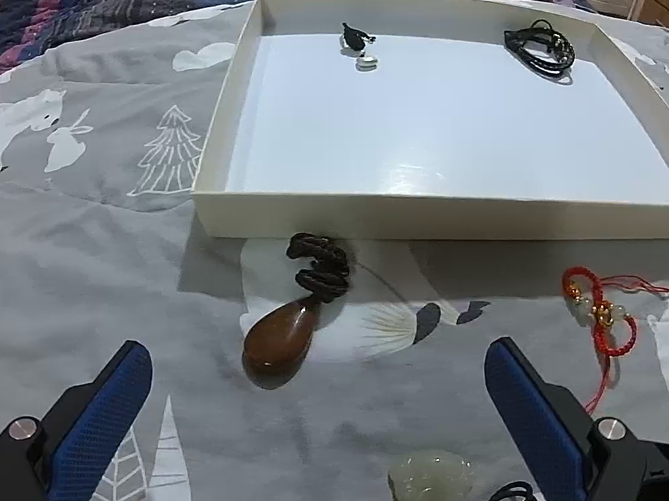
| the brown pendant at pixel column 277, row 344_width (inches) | 1.0 |
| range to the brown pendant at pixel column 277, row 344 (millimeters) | 161 |
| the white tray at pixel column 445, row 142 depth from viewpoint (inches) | 9.3 |
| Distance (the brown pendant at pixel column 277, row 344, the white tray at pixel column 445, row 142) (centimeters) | 15.8 |
